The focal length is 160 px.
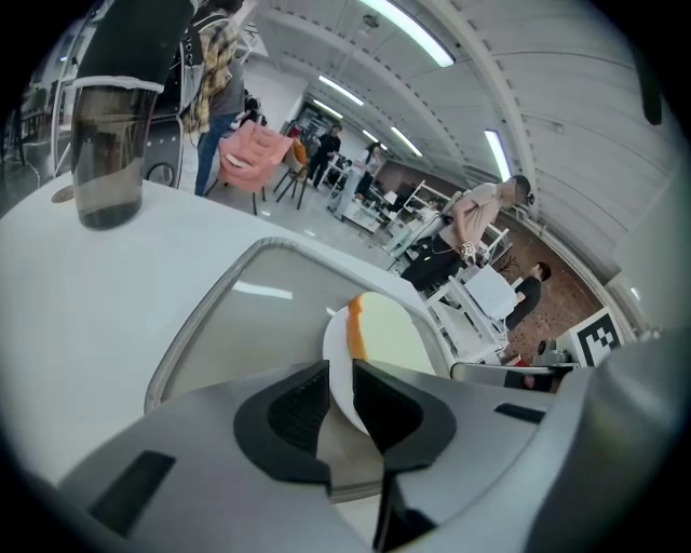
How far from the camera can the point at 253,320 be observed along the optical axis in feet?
0.41

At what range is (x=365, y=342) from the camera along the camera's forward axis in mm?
145

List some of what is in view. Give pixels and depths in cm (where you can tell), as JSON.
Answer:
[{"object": "plate", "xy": [335, 348], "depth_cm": 14.5}, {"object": "bread", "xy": [394, 335], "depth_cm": 16.8}, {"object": "smoky cup", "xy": [108, 151]}]

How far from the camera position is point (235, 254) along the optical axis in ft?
0.54

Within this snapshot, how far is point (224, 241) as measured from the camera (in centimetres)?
16.6

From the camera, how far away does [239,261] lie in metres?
0.15

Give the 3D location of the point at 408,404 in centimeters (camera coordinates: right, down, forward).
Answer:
(3.0, 5.9, 6.1)

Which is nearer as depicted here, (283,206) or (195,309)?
(195,309)

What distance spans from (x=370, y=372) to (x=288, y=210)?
8.043 ft

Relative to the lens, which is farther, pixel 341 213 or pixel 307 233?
pixel 341 213

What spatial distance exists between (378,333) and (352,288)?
0.331 feet

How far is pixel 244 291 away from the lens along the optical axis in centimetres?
13.8

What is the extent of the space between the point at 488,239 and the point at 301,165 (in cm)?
379.6

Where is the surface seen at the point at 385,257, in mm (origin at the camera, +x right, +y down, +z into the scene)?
(789, -376, 3045)

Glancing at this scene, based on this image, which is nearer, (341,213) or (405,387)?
(405,387)

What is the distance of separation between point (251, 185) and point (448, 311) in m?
2.17

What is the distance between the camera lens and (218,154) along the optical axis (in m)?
1.14

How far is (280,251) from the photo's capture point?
0.21m
